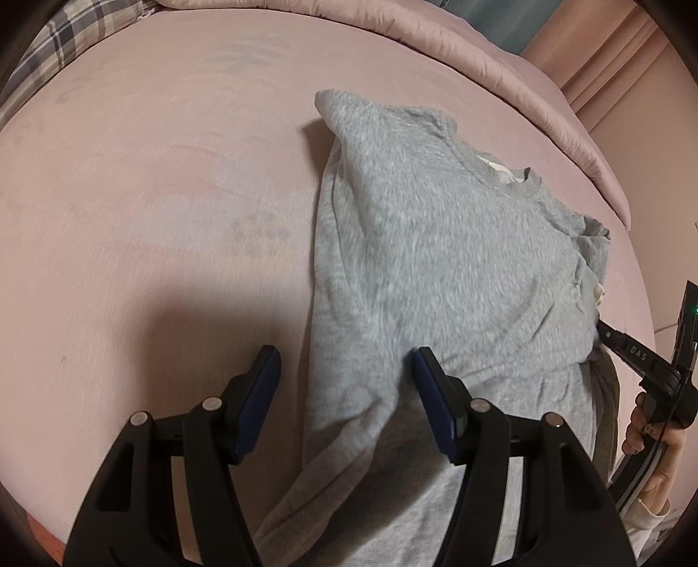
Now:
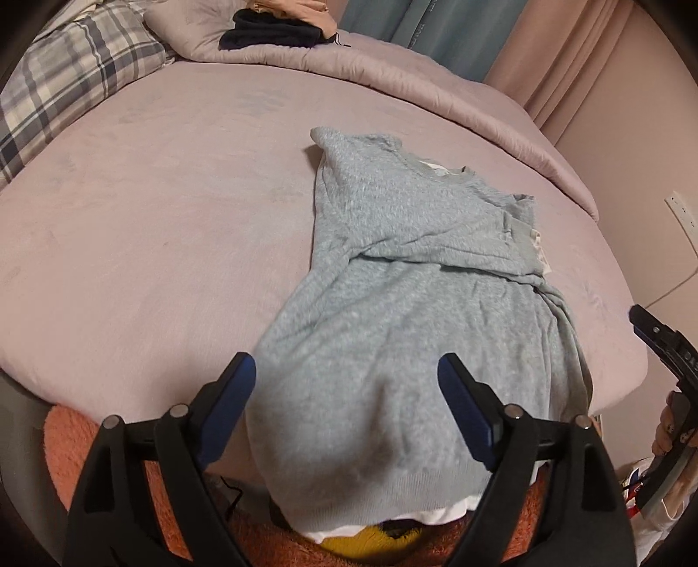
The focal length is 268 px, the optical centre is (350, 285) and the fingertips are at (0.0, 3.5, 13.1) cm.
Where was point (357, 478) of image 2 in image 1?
out of view
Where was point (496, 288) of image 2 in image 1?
[561, 381]
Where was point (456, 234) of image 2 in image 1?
[539, 315]
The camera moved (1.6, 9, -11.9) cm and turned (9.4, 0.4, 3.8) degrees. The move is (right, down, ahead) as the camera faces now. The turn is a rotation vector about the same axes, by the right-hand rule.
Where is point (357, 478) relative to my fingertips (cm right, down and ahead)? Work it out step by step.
In image 1: out of view, so can't triangulate
Depth ~ 13.3 cm
Right of the camera ~ 0.5 cm
Down from the camera ~ 11.8 cm
Offset = (right, down, depth) - fingertips = (0.5, 11.8, 13.3) - (0.0, 3.5, 13.1) = (0.5, 8.3, 0.2) cm
Between the fingers? no
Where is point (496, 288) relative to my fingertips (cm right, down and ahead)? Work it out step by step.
In image 1: (561, 381)
Lens distortion: too large to triangulate
Depth ~ 26.3 cm
Right of the camera ~ 16.0 cm
Down from the camera ~ 0.3 cm
Offset = (right, down, depth) - fingertips = (16.0, 0.3, 26.3) - (0.0, 3.5, 13.1) = (16.0, -3.2, 13.2) cm
Between the fingers? no
